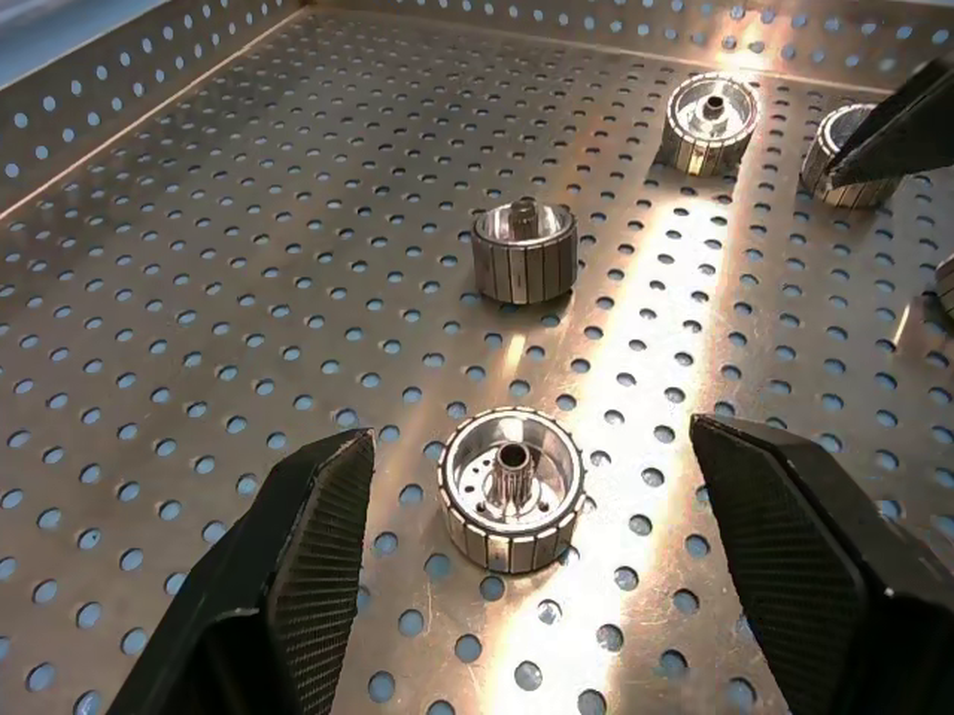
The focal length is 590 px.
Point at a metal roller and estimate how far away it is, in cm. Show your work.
Pixel: (525, 239)
Edge pixels: (524, 198), (524, 303)
Size in pixels = 303 - 198 = 105 px
Actual size ≈ 3.4 cm
Depth = focal length × actual size / size in pixels = 590 × 3.4 / 105 = 19.1 cm
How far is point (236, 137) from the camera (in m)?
0.27
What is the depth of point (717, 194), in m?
0.23
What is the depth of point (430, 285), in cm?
20.8
